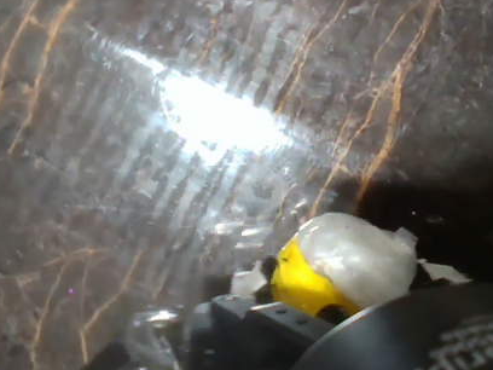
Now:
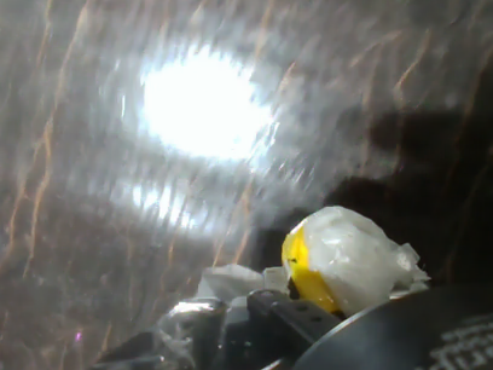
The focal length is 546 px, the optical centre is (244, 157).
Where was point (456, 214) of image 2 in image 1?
out of view
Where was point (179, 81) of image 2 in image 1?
out of view
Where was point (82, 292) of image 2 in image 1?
[102, 190]
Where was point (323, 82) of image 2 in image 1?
out of view
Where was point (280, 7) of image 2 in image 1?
out of view
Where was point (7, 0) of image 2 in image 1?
out of view
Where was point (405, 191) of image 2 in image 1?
out of view
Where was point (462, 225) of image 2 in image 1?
out of view
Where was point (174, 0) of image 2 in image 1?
out of view
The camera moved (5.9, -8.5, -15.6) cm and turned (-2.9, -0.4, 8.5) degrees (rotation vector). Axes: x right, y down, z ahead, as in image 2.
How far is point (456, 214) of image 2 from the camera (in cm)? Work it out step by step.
In image 1: out of view, so can't triangulate
Estimated depth ≈ 37.6 cm
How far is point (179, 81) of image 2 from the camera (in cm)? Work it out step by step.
In image 1: out of view, so can't triangulate
Estimated depth ≈ 37.9 cm
